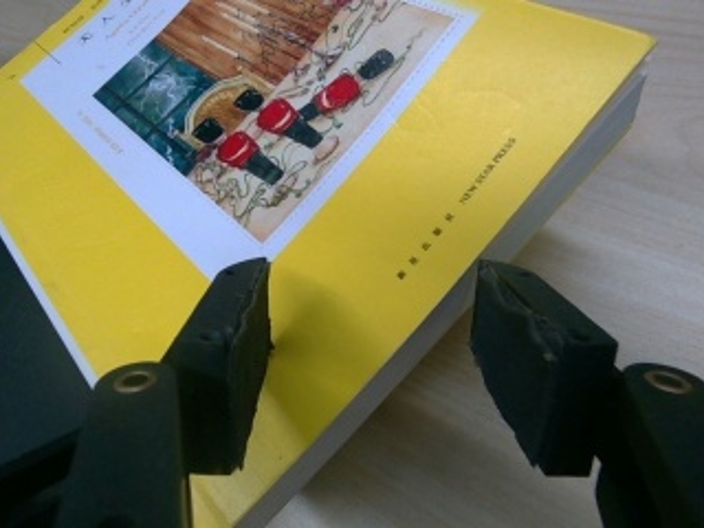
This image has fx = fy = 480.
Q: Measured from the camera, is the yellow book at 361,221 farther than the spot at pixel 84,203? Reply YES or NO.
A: NO
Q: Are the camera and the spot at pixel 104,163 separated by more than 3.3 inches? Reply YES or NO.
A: YES
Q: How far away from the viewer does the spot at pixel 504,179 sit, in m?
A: 0.098 meters
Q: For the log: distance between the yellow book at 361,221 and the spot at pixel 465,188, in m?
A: 0.023 meters
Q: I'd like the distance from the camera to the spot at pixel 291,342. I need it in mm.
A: 99 millimeters
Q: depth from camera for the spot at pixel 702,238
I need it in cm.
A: 14.8 centimeters
